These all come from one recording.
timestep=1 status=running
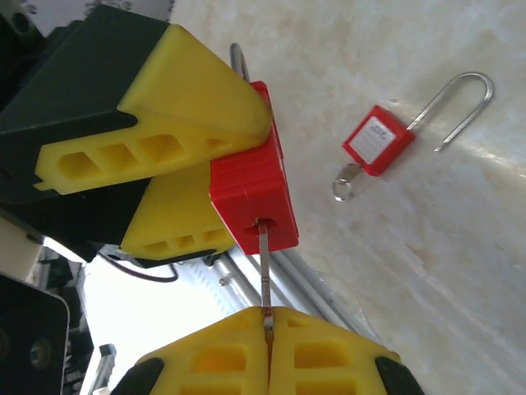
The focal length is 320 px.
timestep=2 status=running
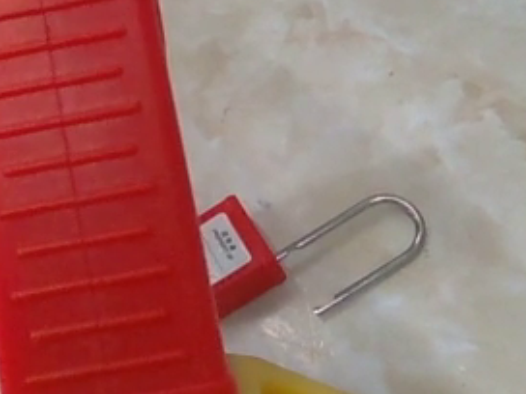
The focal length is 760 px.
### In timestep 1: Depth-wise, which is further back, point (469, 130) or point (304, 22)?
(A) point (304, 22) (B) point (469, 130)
A

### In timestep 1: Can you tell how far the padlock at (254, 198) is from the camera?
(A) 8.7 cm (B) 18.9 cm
A

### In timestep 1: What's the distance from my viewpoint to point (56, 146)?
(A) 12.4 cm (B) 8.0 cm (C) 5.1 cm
B

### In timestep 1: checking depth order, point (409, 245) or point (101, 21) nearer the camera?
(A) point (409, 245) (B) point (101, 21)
B

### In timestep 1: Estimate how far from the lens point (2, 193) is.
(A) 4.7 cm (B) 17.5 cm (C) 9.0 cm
C

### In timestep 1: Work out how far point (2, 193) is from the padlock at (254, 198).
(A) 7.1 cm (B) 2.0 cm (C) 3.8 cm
A

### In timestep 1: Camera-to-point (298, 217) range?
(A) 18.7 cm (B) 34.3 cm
B

